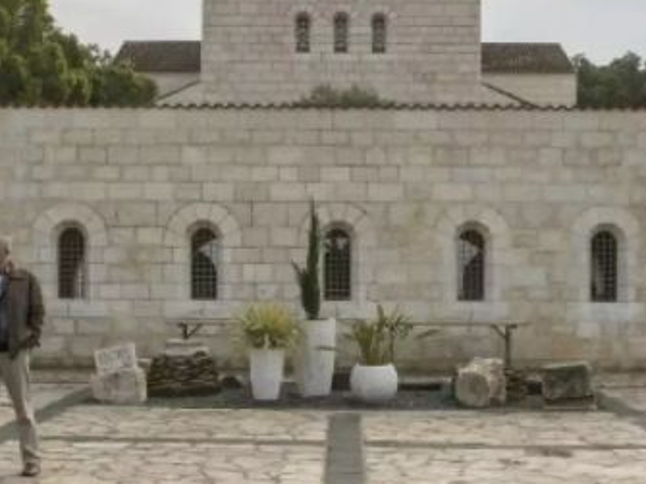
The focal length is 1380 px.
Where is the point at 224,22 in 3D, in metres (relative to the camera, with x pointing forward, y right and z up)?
(43.28, -3.09, 6.93)

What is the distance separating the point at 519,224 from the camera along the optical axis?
65.9 feet

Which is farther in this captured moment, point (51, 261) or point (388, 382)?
point (51, 261)

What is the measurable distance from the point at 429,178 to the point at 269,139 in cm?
242

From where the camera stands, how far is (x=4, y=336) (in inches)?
396

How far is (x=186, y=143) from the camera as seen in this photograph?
20.2m

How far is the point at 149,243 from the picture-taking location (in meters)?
20.2

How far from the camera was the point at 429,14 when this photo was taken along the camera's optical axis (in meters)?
43.5

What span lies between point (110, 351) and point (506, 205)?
22.2ft

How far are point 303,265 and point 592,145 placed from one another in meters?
4.63

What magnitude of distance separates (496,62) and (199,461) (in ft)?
155

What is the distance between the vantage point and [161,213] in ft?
66.3

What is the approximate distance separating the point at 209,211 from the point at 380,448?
8710mm

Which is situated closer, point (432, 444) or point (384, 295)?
point (432, 444)

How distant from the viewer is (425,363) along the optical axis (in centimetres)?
1990

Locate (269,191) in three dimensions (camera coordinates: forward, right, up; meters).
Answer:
(20.20, -0.79, 0.74)

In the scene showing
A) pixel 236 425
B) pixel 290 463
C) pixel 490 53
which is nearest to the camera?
pixel 290 463

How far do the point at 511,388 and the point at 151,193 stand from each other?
6.91 meters

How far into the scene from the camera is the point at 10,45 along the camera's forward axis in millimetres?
40239

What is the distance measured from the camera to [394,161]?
20167 millimetres

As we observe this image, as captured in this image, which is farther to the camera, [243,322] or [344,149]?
[344,149]

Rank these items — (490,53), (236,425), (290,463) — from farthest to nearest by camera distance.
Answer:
(490,53), (236,425), (290,463)

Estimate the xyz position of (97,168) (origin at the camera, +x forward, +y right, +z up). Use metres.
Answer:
(20.31, -3.31, 1.08)
